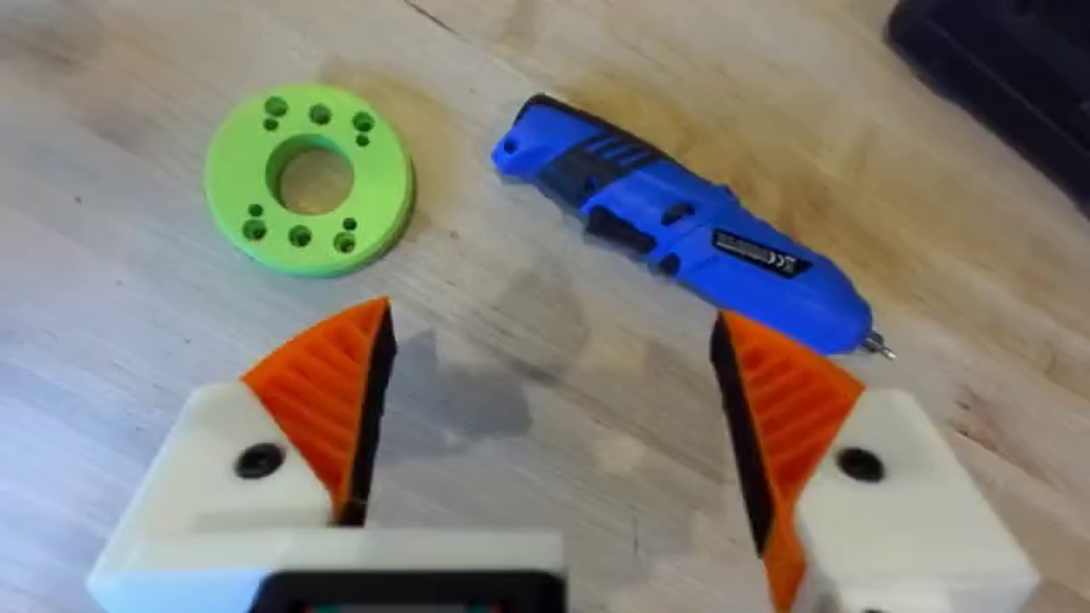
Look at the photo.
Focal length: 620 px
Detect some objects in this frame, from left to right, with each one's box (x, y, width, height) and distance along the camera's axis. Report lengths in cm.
1. green plastic ring: [204, 85, 210, 191], 27.8 cm
2. blue electric screwdriver: [492, 94, 402, 264], 28.8 cm
3. black plastic case: [887, 0, 203, 213], 33.4 cm

